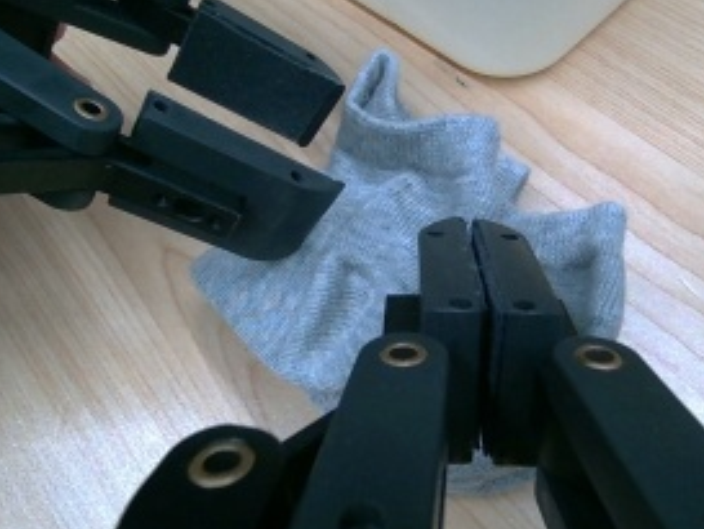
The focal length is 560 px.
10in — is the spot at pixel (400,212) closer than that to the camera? yes
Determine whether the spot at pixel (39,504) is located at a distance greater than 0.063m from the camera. yes
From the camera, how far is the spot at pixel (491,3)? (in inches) About 6.0in from the camera.
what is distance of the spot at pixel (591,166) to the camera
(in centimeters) I'd say 16.3cm.
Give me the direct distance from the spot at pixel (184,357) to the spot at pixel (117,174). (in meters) Straight line: 0.065m.
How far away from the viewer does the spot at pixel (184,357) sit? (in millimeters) Its depth is about 154mm.
